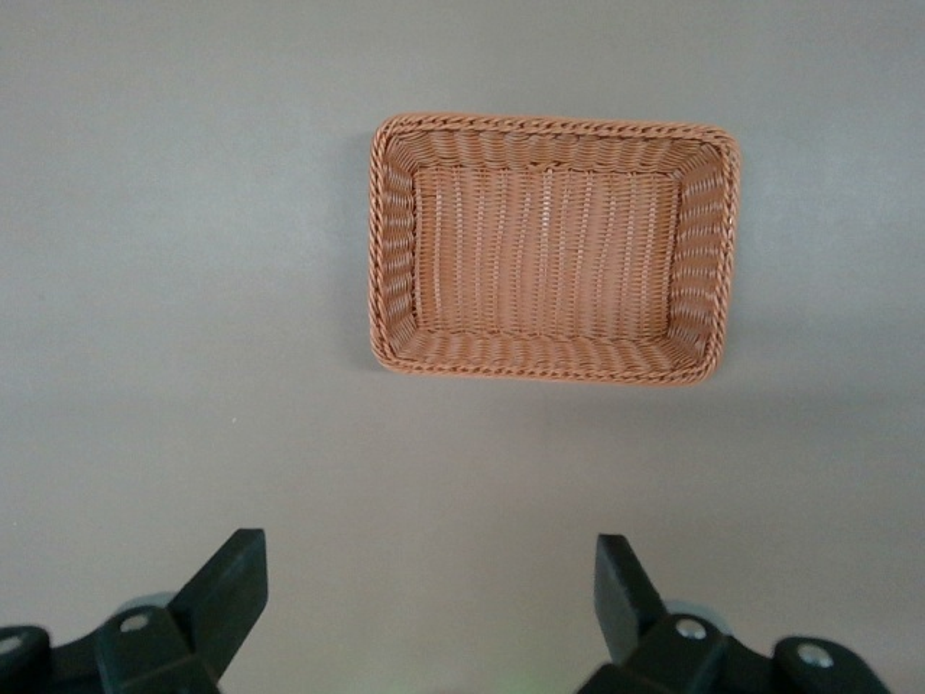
end effector move to the woven brown basket at pixel [552, 369] (L/R, U/D, F/B) = Right by 0.095 meters, then up by 0.011 meters, then forward by 0.398 meters.
